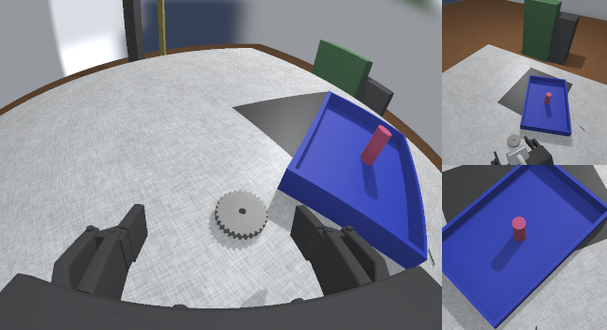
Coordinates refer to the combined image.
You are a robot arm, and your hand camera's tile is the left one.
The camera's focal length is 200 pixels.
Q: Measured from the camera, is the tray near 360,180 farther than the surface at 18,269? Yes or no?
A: Yes.
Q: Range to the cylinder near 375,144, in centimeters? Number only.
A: 23.8
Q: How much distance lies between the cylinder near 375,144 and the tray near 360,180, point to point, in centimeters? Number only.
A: 6.3
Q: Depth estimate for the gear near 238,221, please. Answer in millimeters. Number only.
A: 170
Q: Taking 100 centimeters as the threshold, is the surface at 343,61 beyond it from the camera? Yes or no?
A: Yes.
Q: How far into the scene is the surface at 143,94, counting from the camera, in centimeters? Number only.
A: 34.8
